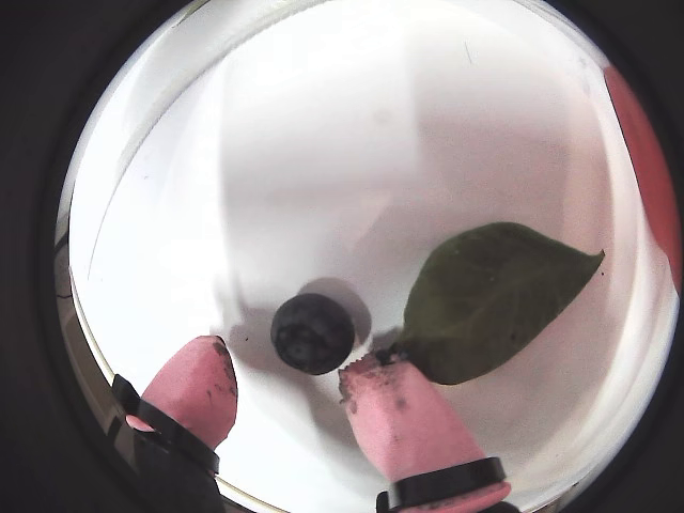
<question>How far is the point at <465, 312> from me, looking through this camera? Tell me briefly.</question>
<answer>The point at <465, 312> sits 11.3 centimeters from the camera.</answer>
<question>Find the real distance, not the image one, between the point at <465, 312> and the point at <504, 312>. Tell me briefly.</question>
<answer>The distance separating the point at <465, 312> and the point at <504, 312> is roughly 1.2 centimeters.</answer>
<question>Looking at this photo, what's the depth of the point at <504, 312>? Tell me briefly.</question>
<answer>The range from the camera to the point at <504, 312> is 11.3 centimeters.</answer>
